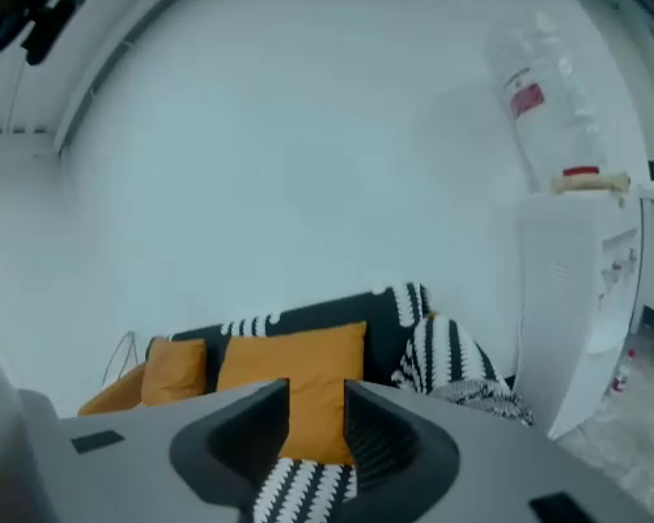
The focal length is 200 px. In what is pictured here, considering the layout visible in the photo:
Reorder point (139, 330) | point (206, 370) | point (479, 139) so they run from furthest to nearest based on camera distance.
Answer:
point (139, 330) > point (206, 370) > point (479, 139)

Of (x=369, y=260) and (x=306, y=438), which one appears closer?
(x=306, y=438)

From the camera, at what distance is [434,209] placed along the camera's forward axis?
560mm

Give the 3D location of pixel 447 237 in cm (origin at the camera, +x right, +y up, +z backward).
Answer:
(37.4, 8.1, -56.4)

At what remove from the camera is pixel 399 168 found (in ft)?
1.84

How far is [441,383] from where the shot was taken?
31.1 centimetres

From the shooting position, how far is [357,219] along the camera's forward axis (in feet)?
2.01

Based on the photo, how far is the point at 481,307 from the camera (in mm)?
568

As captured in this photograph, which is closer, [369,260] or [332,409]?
[332,409]

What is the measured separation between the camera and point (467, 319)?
586 millimetres

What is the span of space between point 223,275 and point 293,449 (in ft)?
2.19

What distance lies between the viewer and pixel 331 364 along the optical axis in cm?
46.5

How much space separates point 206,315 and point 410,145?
1.05 metres

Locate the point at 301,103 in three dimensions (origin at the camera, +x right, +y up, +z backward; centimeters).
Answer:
(-8.1, 52.8, -57.6)

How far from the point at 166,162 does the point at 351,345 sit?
1086 mm

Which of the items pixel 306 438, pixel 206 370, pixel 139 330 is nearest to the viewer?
pixel 306 438

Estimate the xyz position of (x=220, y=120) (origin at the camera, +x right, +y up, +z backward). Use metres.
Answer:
(-0.405, 0.557, -0.640)

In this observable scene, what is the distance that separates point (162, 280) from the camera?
850 mm

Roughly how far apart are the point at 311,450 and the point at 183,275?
34.83 inches

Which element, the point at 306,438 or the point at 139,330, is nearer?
the point at 306,438

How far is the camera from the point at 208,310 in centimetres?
81.2

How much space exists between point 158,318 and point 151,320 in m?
0.11

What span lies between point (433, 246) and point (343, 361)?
435mm
